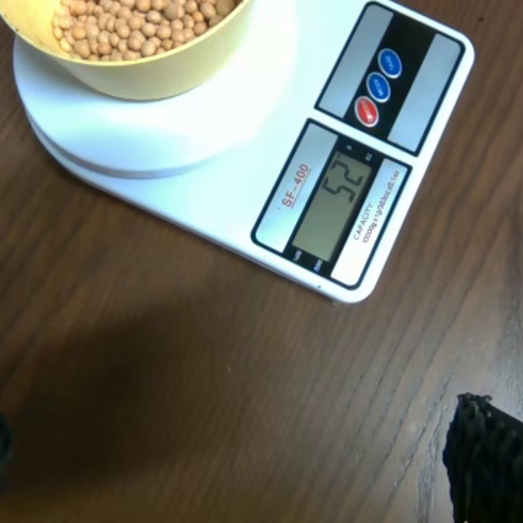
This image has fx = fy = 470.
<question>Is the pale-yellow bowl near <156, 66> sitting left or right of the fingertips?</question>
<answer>left</answer>
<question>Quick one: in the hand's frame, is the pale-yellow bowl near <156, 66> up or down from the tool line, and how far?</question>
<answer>61mm up</answer>
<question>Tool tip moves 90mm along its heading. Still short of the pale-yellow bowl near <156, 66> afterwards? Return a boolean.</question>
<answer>true</answer>
